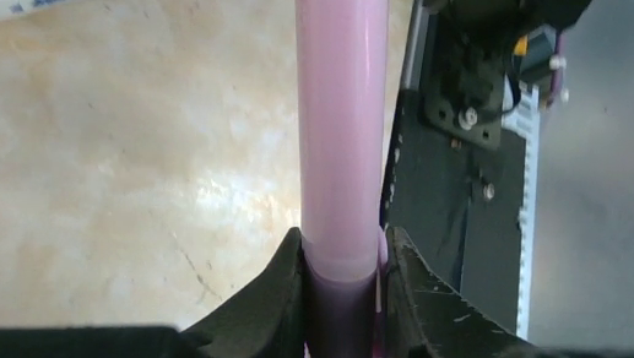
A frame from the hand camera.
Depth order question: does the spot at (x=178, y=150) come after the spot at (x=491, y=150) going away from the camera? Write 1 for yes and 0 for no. 0
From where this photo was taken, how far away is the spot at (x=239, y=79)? The camera's distance to the spot at (x=239, y=79) comes out to 30.2 centimeters.
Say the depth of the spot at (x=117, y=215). Relative to the camera, the spot at (x=117, y=215) sits at a depth of 25.6 centimeters.
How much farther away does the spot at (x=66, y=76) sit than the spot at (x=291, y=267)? The camera's distance to the spot at (x=66, y=76) is greater than its distance to the spot at (x=291, y=267) by 14.7 centimeters.
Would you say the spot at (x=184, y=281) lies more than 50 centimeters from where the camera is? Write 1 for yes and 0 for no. 0
